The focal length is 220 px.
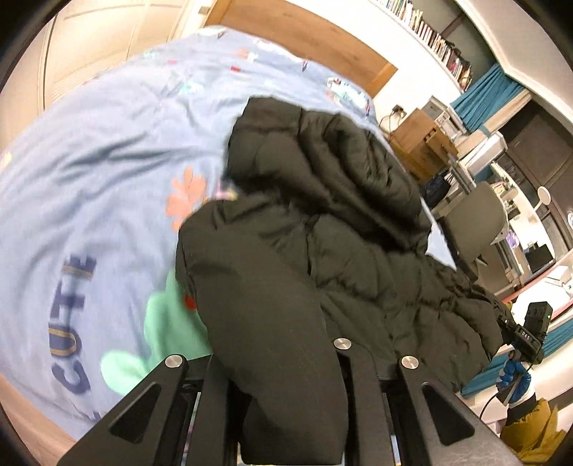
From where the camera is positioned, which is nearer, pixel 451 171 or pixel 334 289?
pixel 334 289

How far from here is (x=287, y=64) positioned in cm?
93.7

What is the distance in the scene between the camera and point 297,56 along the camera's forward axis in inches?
49.68

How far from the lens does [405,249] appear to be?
36.6 centimetres

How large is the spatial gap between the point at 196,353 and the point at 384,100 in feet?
7.371

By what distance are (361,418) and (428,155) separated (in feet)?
7.371

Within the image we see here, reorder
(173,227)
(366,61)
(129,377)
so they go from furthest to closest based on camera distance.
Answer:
(366,61) → (173,227) → (129,377)

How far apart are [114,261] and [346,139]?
0.372 m

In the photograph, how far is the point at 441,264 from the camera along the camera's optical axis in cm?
45.0

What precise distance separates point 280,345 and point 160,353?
0.198 meters

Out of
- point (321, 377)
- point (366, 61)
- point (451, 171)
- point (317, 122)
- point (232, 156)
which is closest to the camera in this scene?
point (321, 377)

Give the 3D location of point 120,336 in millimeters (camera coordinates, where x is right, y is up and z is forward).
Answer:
(-166, -91, 153)

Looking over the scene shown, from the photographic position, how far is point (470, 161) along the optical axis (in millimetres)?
1569

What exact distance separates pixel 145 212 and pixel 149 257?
0.196ft

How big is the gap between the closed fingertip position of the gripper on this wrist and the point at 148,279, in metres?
0.167

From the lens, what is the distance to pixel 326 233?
10.67 inches

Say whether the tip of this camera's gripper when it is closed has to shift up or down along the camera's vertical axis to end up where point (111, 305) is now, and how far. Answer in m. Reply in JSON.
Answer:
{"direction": "down", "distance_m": 0.029}

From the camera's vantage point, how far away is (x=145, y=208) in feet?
0.744

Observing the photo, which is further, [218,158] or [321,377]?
[218,158]

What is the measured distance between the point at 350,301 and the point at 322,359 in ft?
0.637

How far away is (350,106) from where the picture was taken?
46.20 inches

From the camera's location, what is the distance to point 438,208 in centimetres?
187.7

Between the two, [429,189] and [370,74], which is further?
[429,189]

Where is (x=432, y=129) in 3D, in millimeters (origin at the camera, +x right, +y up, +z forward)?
(1261, 1003, 1449)

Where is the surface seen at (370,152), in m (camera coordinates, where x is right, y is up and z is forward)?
(0.143, 0.163, 0.352)

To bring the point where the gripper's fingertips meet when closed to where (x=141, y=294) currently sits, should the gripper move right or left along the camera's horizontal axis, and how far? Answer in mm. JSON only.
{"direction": "left", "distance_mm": 156}

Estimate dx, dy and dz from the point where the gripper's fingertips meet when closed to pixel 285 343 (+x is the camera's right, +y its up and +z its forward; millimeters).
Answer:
(-1, 4, -69)
